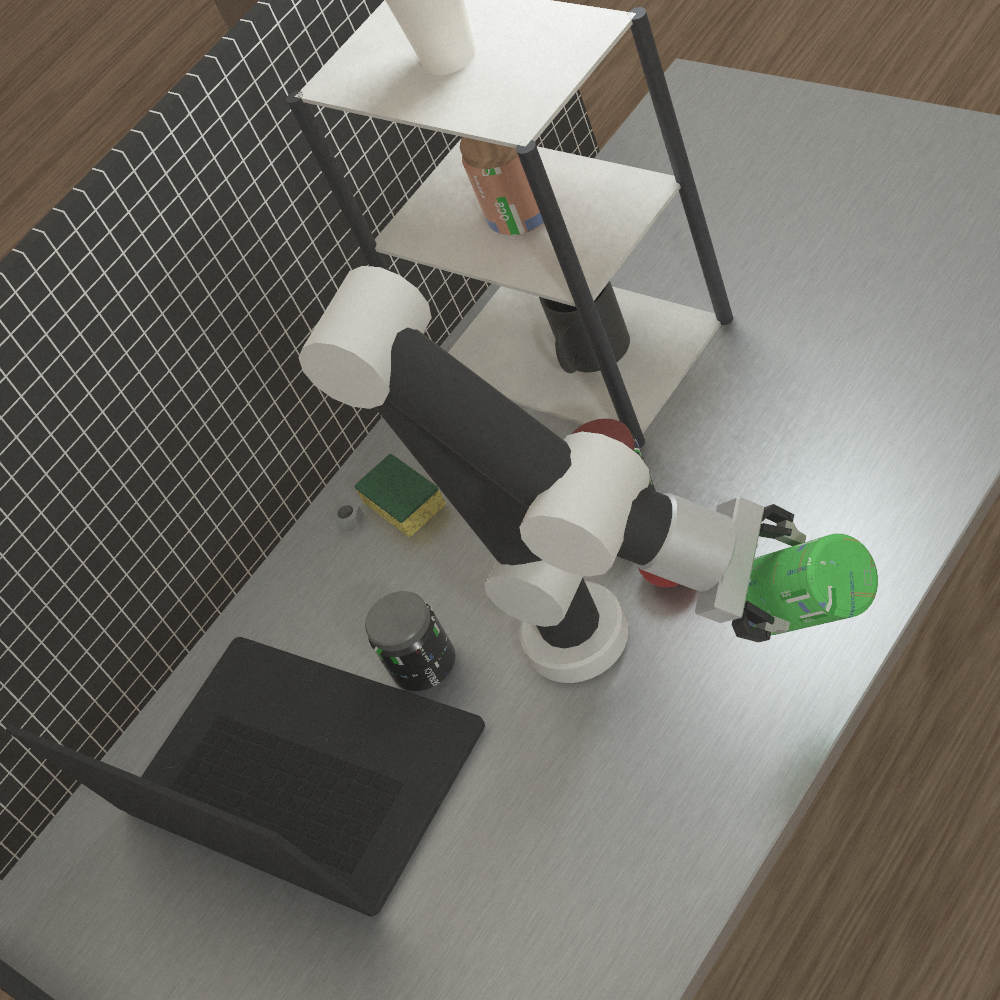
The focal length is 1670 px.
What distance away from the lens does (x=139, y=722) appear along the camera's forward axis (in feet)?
6.401

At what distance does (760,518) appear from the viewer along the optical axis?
5.053ft

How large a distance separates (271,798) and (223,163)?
0.808 m

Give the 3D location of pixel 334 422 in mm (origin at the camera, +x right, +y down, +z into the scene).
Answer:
(-239, -112, 2416)

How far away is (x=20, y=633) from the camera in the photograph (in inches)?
81.61

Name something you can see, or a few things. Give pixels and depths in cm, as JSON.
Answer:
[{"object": "sponge", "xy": [400, 495], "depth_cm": 200.1}]

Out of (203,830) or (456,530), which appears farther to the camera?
(456,530)

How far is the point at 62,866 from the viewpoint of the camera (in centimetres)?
185.5

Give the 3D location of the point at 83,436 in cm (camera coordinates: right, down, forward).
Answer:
(-51.3, -7.8, 205.8)

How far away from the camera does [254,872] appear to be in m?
1.773

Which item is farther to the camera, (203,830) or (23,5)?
(23,5)

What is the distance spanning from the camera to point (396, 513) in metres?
1.985

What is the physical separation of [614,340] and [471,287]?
1.871 feet

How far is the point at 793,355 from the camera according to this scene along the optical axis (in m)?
1.997

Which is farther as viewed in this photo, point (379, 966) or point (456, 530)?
point (456, 530)

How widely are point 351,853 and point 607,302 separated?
72.2cm

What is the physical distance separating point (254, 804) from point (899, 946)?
1.089 metres

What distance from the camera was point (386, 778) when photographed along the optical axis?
178.0 cm
